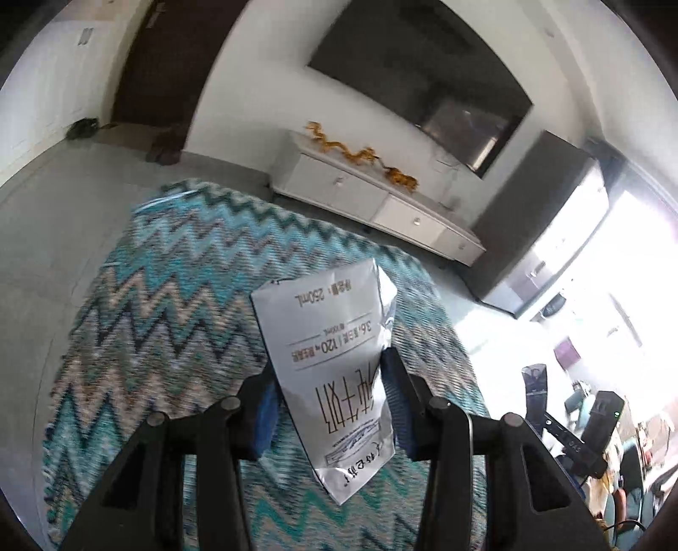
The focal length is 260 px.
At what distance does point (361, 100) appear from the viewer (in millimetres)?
1261

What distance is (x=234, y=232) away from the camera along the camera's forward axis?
37.7 cm

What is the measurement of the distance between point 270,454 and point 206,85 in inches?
66.08

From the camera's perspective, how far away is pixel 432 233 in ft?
5.908

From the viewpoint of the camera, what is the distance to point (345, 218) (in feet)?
5.577

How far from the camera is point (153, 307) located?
0.738 feet

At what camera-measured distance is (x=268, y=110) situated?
121.2 cm

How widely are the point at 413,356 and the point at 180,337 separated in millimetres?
327

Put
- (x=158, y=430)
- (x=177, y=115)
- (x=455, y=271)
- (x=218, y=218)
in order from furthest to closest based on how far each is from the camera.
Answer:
(x=455, y=271) > (x=177, y=115) > (x=218, y=218) > (x=158, y=430)

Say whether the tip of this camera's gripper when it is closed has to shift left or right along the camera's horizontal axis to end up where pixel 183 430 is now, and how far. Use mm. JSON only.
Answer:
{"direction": "left", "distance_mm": 46}

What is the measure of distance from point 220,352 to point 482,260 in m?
2.358

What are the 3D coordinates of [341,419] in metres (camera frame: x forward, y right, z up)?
(0.099, 0.003, -0.056)

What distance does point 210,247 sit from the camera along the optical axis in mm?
327

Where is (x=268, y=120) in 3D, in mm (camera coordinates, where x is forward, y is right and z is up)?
(1256, -391, 960)

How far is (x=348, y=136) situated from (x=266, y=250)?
4.490 feet

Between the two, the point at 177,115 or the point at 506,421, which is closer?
the point at 506,421

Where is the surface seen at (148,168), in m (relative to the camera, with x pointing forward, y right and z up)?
(1.115, -1.097, 0.690)

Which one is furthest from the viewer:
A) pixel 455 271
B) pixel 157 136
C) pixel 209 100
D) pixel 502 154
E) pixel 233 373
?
pixel 455 271

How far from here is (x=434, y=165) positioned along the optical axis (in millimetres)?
1697

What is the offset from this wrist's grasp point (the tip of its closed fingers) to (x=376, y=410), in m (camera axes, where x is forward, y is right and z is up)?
(-0.022, 0.019, -0.022)

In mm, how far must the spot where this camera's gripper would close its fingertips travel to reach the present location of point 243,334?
171

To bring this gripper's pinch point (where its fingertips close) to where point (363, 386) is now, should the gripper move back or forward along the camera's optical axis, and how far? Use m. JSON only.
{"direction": "back", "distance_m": 0.027}

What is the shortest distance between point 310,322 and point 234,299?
0.225 m

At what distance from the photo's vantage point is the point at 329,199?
1.441 meters

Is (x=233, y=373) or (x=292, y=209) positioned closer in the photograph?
(x=233, y=373)

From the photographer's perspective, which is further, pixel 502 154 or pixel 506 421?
pixel 502 154

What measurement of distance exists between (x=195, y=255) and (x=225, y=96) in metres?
1.377
